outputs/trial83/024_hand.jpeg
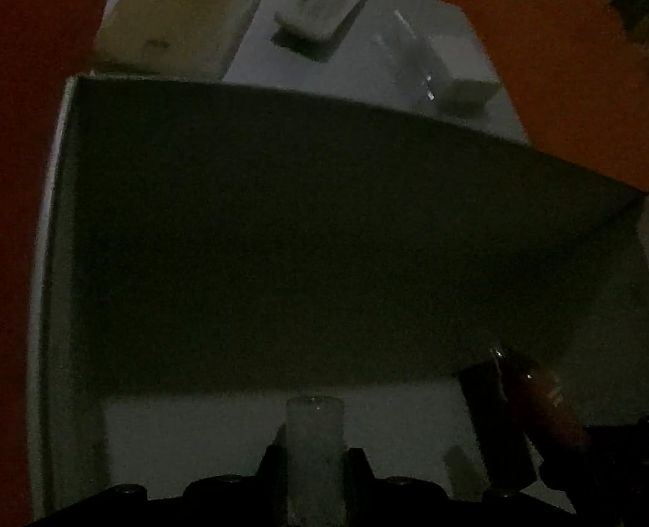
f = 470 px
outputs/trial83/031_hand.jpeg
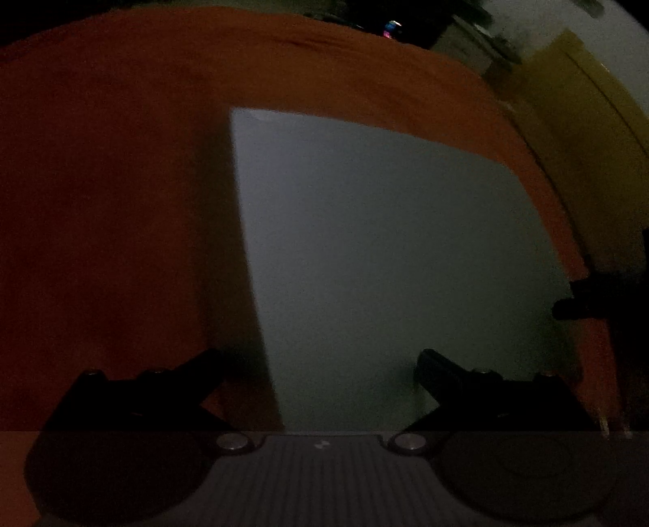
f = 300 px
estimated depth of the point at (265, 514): 3.9 cm
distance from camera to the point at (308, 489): 4.6 cm
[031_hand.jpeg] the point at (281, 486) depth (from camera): 4.6 cm
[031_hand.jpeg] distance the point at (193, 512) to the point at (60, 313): 20.4 cm
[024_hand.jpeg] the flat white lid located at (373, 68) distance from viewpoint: 35.0 cm
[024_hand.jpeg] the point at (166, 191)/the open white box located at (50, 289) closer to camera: The open white box located at (50, 289)
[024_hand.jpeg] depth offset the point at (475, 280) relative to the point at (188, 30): 7.6 cm
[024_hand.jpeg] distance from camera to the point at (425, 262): 31.2 cm
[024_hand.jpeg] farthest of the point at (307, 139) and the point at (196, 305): The point at (196, 305)
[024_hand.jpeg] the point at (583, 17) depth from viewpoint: 69.8 cm
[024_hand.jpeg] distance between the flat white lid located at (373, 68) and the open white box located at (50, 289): 30.2 cm
